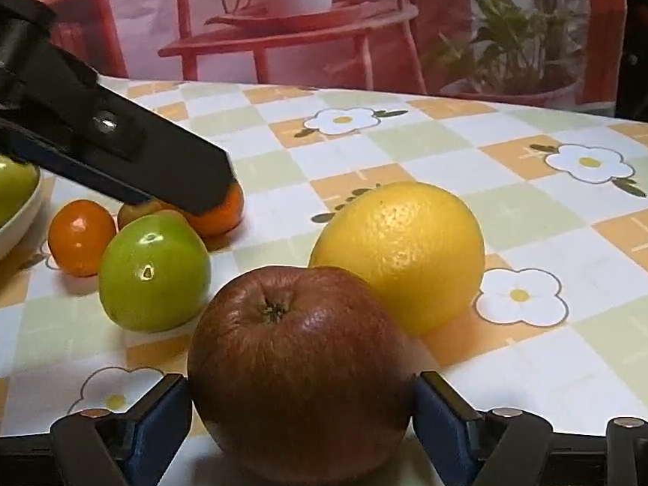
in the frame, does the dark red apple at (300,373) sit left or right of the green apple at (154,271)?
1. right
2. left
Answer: 1
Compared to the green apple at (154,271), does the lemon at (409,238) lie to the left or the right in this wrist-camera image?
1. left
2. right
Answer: 2
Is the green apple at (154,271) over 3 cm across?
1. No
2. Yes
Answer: 2
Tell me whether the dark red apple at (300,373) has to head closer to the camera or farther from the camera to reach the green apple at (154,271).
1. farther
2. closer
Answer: 1
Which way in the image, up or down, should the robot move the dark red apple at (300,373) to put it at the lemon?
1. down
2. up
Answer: 2
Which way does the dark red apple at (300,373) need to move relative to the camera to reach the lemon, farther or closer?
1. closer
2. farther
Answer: 2
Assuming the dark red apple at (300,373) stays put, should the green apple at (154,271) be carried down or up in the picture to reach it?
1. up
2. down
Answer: 2
